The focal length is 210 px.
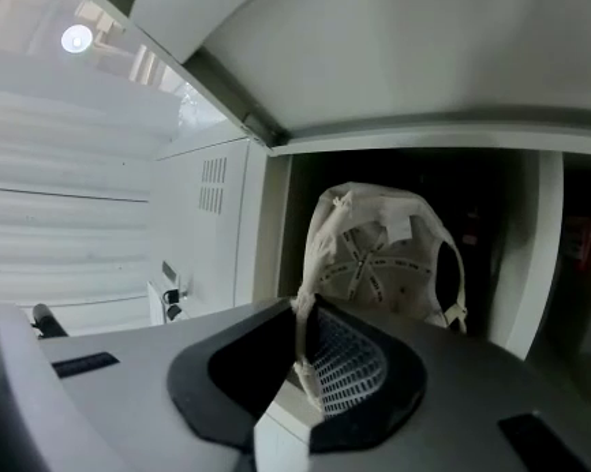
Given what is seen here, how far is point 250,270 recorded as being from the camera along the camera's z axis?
195mm

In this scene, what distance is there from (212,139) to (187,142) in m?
0.095

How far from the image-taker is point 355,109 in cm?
10.7

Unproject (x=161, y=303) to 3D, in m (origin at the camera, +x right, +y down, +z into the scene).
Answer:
(-0.291, 0.158, 0.417)

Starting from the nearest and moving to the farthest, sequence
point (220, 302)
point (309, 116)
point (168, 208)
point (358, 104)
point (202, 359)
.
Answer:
point (202, 359)
point (358, 104)
point (309, 116)
point (220, 302)
point (168, 208)

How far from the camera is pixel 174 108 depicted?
1.031m

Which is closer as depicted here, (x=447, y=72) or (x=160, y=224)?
(x=447, y=72)

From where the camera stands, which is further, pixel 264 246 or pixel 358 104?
pixel 264 246

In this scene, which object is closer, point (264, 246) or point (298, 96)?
point (298, 96)

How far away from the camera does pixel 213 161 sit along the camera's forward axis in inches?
9.27

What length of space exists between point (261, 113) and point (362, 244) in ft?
0.392

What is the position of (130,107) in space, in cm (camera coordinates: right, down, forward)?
(-95.4, -67.5, 84.4)

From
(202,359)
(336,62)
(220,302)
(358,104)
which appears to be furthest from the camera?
(220,302)

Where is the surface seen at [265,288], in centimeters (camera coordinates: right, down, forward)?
(-2.9, 5.1, 20.1)

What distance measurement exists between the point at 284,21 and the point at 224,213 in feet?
0.619

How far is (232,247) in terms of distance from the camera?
213 millimetres

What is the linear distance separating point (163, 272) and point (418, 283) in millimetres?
447

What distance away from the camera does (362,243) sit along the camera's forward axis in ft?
0.378

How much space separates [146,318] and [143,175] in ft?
3.610

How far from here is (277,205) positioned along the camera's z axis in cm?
18.9

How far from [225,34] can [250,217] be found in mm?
145

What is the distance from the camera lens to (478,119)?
7.2 centimetres

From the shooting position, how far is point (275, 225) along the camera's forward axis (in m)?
0.192
